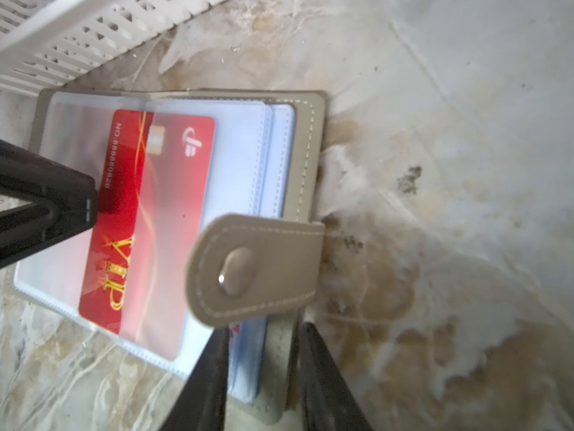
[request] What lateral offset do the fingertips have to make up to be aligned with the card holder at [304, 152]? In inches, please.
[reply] Right: 0.5 in.
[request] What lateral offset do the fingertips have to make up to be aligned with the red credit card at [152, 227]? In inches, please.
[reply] Left: 1.8 in.
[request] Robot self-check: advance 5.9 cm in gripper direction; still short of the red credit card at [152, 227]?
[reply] No.
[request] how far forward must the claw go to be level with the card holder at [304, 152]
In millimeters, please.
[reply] 30 mm.
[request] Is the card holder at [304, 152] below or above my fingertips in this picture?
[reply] Above.
